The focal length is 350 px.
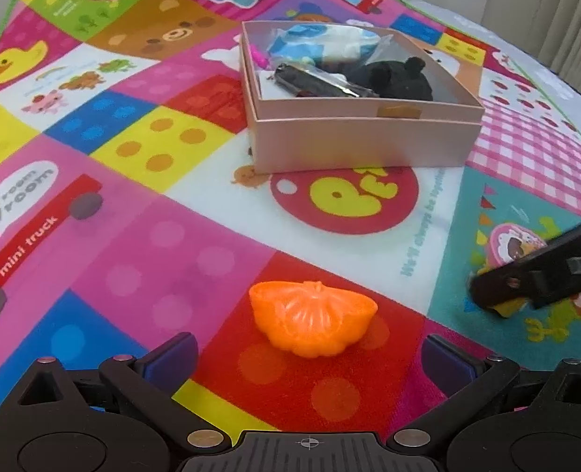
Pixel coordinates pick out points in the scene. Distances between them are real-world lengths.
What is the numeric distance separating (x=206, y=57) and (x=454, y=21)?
837mm

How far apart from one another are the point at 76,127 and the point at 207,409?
305mm

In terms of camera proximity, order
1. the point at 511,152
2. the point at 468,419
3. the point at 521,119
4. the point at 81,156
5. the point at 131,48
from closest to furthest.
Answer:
the point at 468,419, the point at 81,156, the point at 511,152, the point at 521,119, the point at 131,48

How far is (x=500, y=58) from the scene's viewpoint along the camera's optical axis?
1.867 ft

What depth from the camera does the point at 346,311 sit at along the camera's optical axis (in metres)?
0.160

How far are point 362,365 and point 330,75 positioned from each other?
0.793 ft

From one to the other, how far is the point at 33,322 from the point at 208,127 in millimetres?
222

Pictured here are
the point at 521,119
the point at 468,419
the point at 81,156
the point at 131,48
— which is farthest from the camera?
the point at 131,48

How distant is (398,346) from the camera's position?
0.591 ft

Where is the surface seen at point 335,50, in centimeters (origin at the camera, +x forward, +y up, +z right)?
(30.1, 17.8, 4.2)

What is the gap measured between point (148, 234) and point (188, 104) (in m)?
0.174

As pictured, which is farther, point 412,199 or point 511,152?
point 511,152

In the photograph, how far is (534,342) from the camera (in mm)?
184

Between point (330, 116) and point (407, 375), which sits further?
point (330, 116)

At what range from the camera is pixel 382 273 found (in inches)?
8.51

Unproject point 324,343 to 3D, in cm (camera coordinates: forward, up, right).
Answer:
(15.4, -4.9, 1.5)

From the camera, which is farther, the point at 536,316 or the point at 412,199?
the point at 412,199

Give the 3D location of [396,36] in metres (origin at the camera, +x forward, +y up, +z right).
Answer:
(0.375, 0.254, 0.130)

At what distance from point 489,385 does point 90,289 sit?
208mm

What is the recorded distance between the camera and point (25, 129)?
290 mm

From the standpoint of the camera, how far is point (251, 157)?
0.935 feet

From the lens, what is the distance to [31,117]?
1.005ft

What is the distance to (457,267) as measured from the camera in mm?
225
